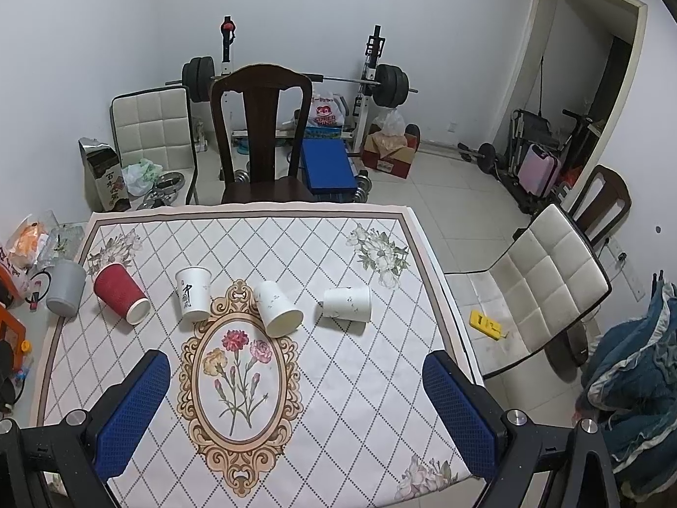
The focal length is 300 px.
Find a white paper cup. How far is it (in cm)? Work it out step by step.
Pixel: (280, 316)
Opposite edges: (269, 281), (288, 334)
Apparent size = sqrt((288 - 269)**2 + (334 - 281)**2) = 56 px
Actual size ~ 10.3 cm
Distance from the camera = focal length * actual size / apparent size = 300 * 10.3 / 56 = 55.2 cm
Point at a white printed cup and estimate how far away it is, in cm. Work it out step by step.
Pixel: (348, 303)
Opposite edges: (322, 304), (371, 304)
Apparent size = 371 - 322 = 49 px
Actual size ~ 8.8 cm
Distance from the camera = focal length * actual size / apparent size = 300 * 8.8 / 49 = 53.9 cm
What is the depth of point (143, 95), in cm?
110.6
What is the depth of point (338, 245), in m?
0.70
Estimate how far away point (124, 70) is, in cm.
115.1
